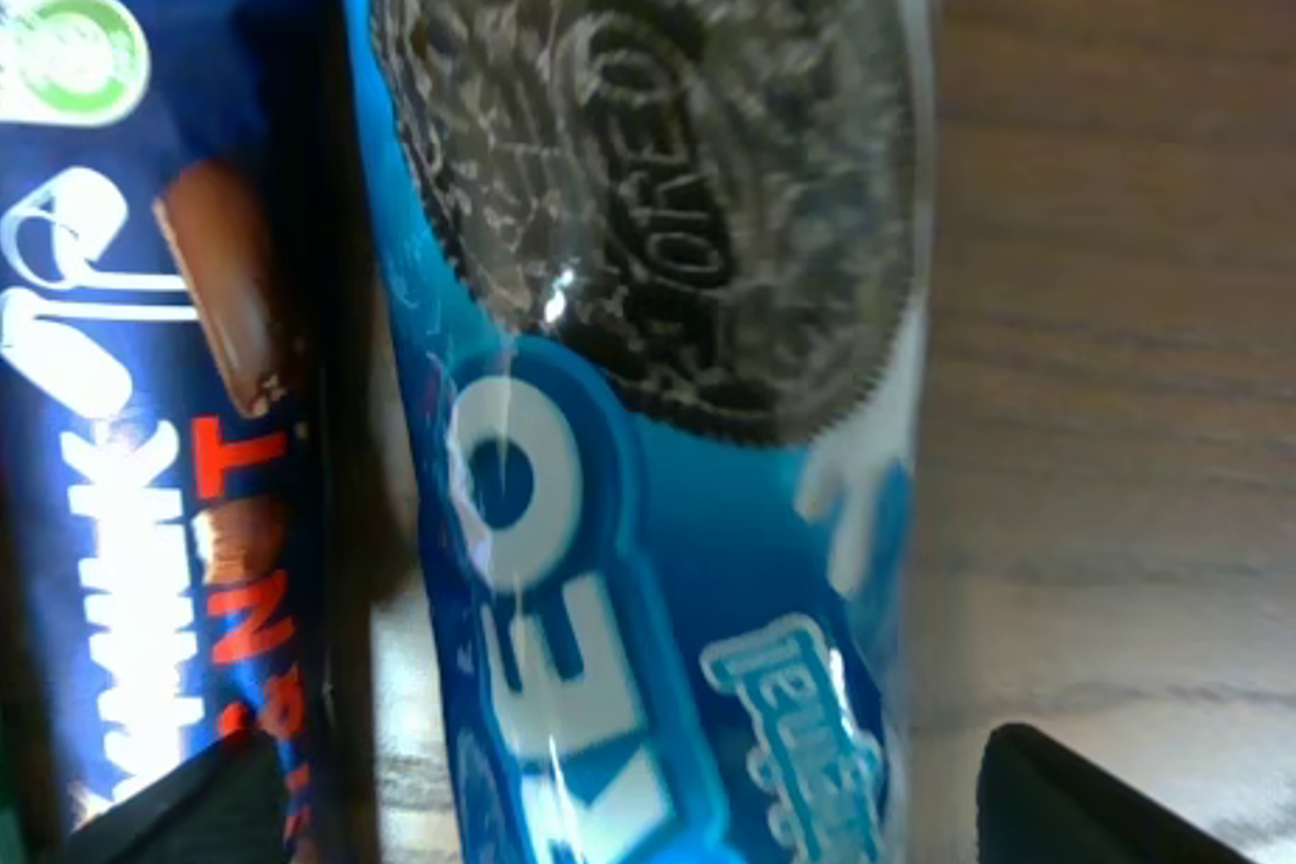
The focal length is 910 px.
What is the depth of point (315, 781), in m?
0.11
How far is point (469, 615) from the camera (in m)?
0.07
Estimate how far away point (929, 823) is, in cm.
12.7
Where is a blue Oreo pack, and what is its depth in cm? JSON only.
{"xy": [643, 122], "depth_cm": 5.6}
